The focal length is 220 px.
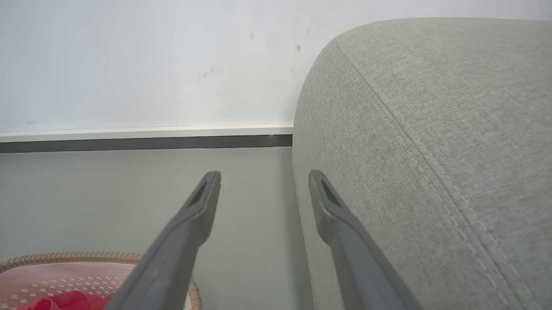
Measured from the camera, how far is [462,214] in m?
0.088

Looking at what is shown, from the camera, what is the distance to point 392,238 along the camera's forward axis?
106 mm

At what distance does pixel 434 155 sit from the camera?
108 mm

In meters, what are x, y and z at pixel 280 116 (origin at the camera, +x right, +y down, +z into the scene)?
(0.010, -0.087, 0.502)

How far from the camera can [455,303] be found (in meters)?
0.075

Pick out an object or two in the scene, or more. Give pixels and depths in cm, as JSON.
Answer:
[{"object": "seat", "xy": [435, 127], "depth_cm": 11.7}, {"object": "dark baseboard", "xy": [135, 142], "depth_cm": 53.1}]

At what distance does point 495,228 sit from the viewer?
78 millimetres

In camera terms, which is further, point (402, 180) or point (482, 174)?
point (402, 180)

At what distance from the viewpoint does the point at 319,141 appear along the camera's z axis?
201 mm

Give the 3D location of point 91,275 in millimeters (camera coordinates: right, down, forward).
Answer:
(-214, 139, 231)

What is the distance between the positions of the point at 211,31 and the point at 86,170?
42.0 centimetres

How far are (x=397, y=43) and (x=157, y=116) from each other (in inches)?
18.74

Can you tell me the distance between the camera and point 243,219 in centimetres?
41.3

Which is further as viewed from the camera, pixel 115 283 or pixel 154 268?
pixel 115 283

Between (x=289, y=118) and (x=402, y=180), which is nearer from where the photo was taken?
(x=402, y=180)

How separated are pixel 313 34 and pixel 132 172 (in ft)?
1.552

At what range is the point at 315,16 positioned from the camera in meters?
0.382

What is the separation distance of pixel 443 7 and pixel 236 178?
0.492 meters
